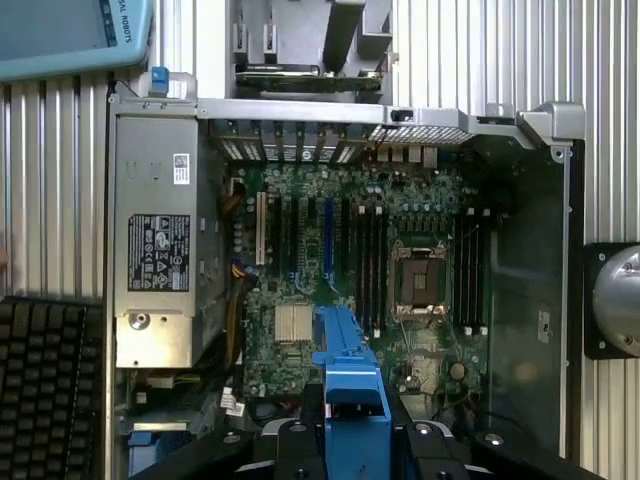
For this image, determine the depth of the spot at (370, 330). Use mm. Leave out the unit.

483

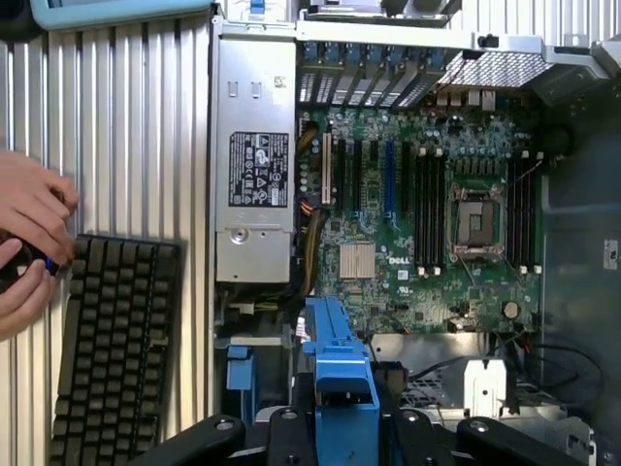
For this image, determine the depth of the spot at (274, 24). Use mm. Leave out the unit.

327

